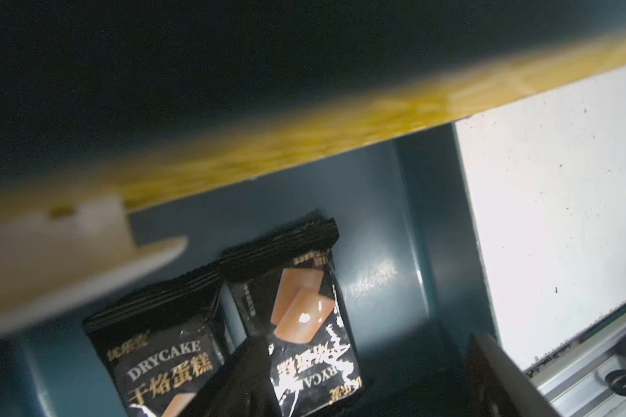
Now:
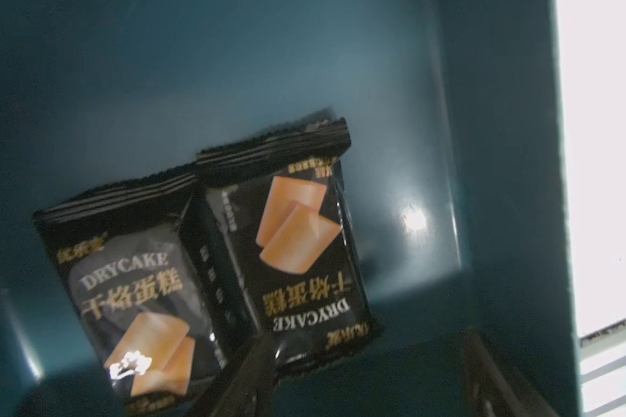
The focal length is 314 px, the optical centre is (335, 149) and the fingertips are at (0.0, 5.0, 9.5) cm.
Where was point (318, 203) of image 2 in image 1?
[317, 285]
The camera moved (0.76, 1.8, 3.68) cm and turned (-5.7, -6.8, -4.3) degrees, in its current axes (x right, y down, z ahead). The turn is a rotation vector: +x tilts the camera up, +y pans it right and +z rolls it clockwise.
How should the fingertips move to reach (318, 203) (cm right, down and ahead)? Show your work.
Match in image 1: (317, 285)
Lens distortion: small, but non-square pixels can throw off triangulation
Depth by eye ≈ 13.6 cm
Right of the camera ≈ -0.8 cm
Down from the camera ≈ 2.2 cm
From the fingertips = (right, down, depth) - fingertips = (-0.8, 2.2, 13.6) - (0.0, 5.0, 9.5) = (-0.8, -2.8, 4.1) cm
If I closed now, would that point be between the fingertips? no
